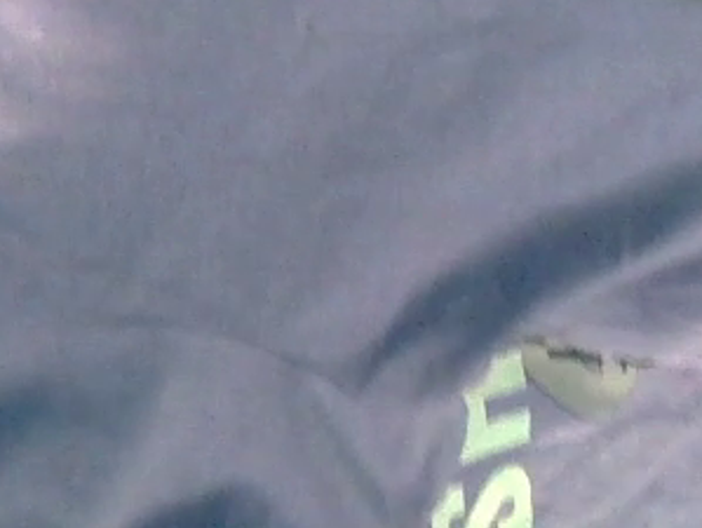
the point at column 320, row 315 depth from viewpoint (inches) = 9
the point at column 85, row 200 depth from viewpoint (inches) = 8
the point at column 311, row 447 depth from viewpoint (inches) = 9
